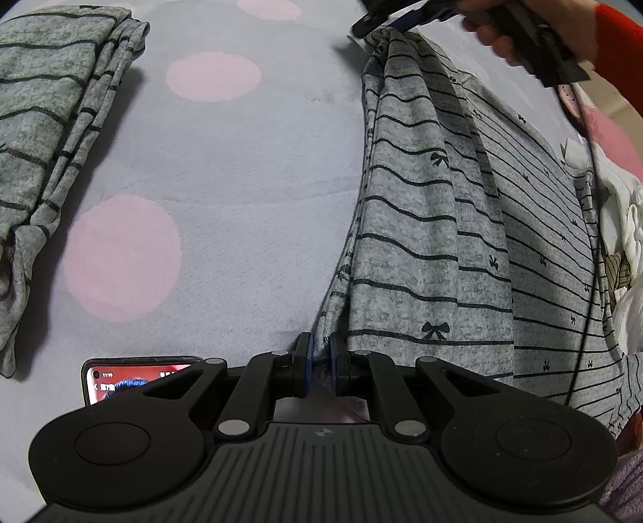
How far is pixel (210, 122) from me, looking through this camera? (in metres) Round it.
0.17 metres.
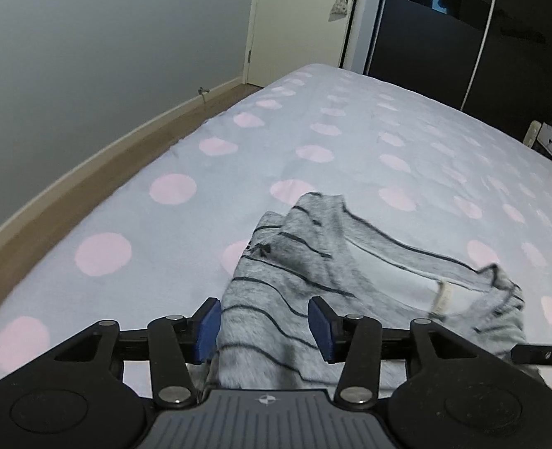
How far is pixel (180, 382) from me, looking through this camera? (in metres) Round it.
0.06 metres.
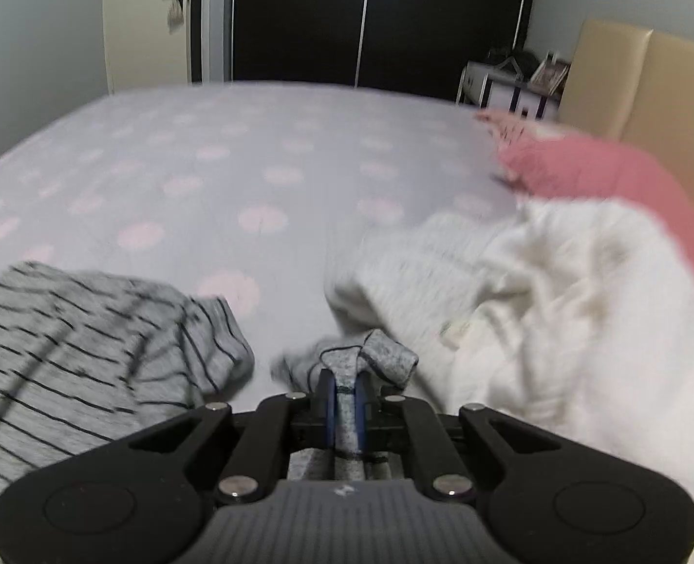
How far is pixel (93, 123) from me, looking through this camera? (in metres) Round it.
0.82 metres.
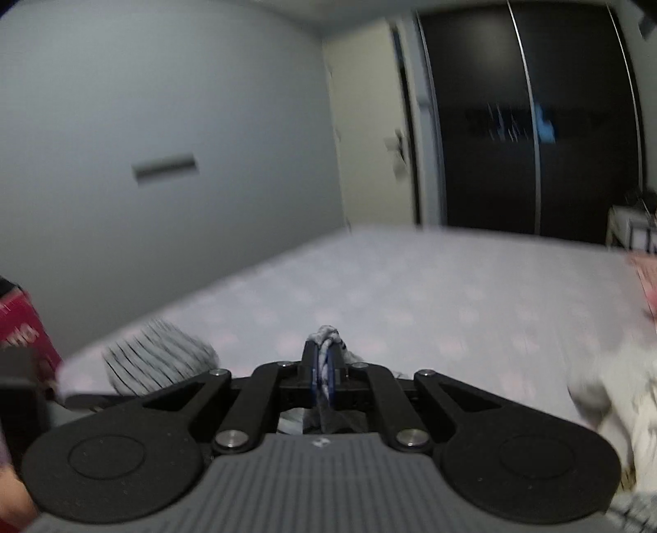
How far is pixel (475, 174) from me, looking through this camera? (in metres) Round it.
2.12 metres.
